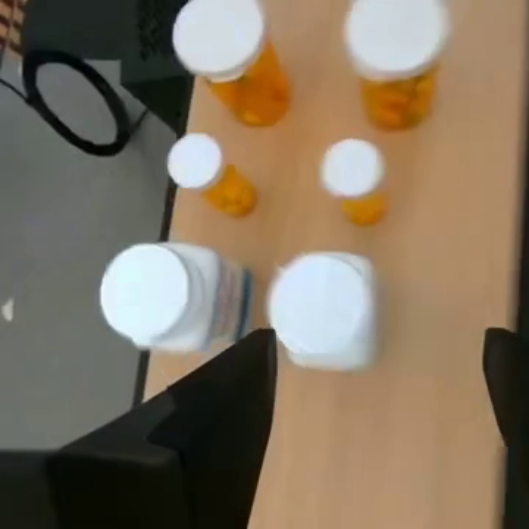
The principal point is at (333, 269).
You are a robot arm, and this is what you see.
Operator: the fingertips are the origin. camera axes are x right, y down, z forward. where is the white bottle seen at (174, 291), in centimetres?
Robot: (-7.4, -1.0, 8.1)
